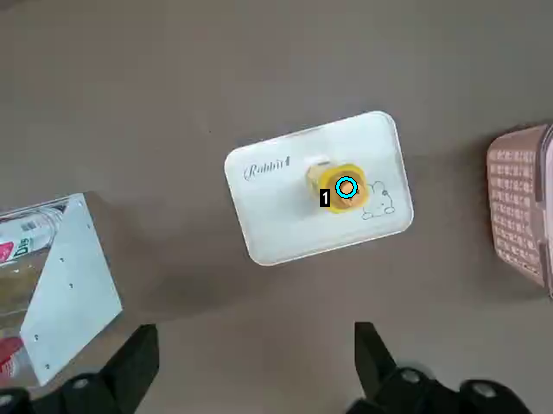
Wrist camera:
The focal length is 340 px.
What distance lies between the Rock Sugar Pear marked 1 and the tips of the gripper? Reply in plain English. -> Straight-line range from the fingertips to the Rock Sugar Pear marked 1: 25.8 cm.
